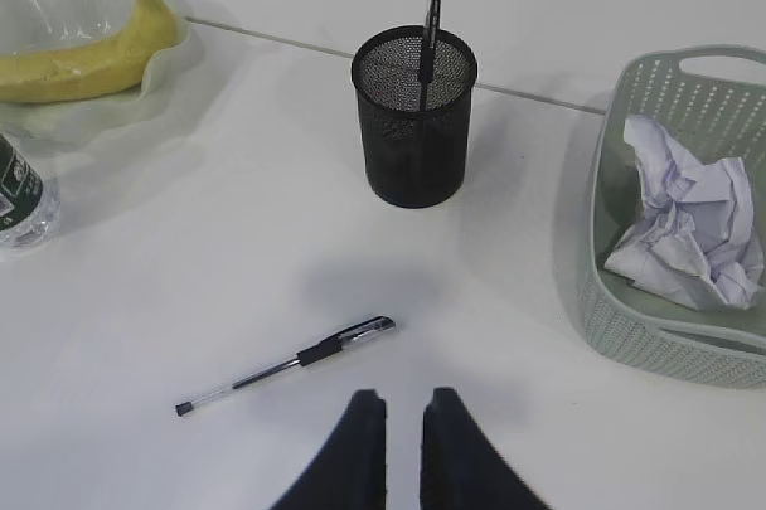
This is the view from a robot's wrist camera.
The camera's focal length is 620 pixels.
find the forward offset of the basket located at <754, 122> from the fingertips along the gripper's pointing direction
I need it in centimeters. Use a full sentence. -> The forward distance from the fingertips along the approach axis to the basket located at <754, 122> is 35.2 centimeters.
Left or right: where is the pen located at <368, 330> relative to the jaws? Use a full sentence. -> Relative to the gripper, the pen located at <368, 330> is on the left.
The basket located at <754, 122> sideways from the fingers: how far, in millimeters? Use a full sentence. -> Taken left-right from the claw, the basket located at <754, 122> is located 264 millimeters to the right.
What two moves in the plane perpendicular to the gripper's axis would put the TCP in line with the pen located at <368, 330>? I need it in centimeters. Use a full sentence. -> The in-plane displacement from the gripper axis to the pen located at <368, 330> amounts to 1.6 centimeters to the left and 13.4 centimeters down.
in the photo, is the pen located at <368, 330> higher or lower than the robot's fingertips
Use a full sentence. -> The pen located at <368, 330> is higher in the photo.
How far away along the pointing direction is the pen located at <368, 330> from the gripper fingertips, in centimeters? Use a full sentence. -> Along the tool axis, the pen located at <368, 330> sits beyond the tool tip by 27.0 centimeters.
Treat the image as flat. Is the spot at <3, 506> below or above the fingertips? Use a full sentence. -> In the image, the spot at <3, 506> is below the fingertips.
